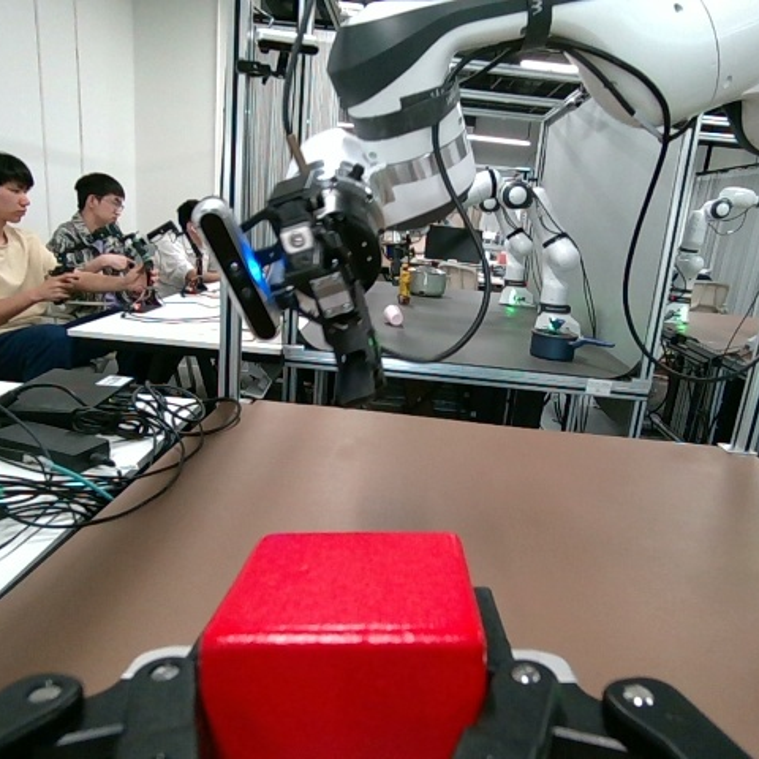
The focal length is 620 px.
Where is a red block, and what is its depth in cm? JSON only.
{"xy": [342, 647], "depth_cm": 10.4}
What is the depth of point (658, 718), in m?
0.100
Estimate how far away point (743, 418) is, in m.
1.458
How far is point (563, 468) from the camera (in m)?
1.210
